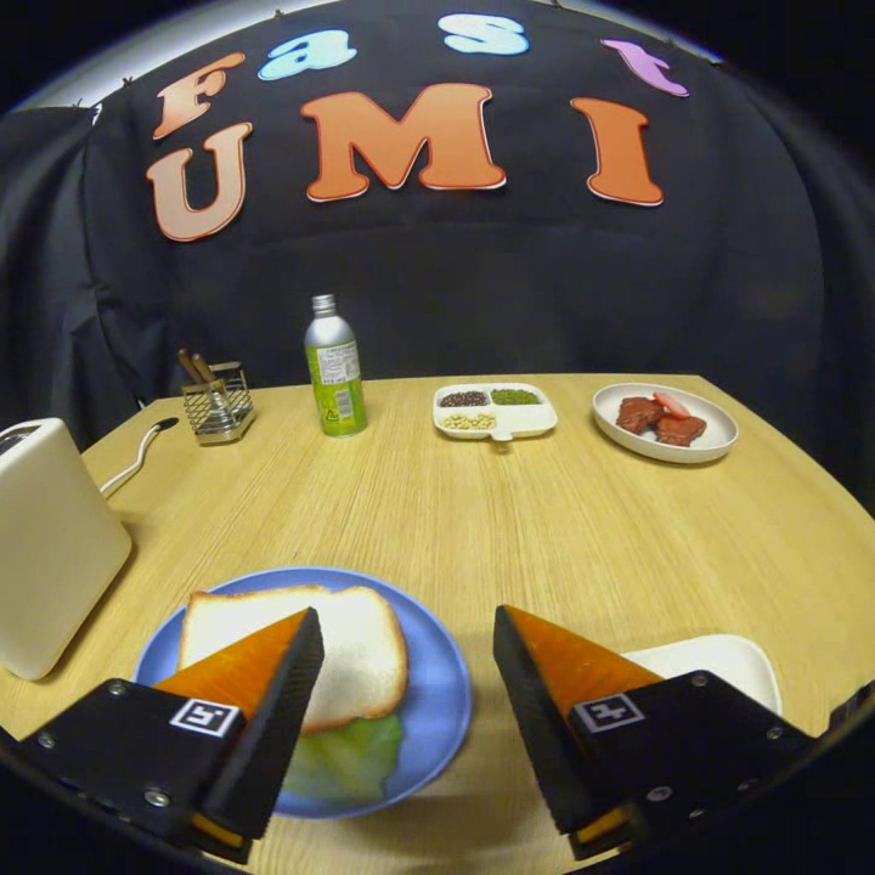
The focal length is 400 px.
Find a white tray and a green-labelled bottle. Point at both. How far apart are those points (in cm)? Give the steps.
White tray: at (524, 421), depth ≈ 49.3 cm
Green-labelled bottle: at (329, 336), depth ≈ 45.9 cm
Gap in the image plane ≈ 27.0 cm
Depth gap = 49.3 − 45.9 = 3.4 cm
Straight-line distance = √(gap in the image plane² + depth gap²) = √(27.0² + 3.4²) = 27.2 cm
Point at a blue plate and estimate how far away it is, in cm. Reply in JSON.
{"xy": [438, 700], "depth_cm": 17.4}
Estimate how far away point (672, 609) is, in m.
0.216
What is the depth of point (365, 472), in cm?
43.8
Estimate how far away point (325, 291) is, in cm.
72.5
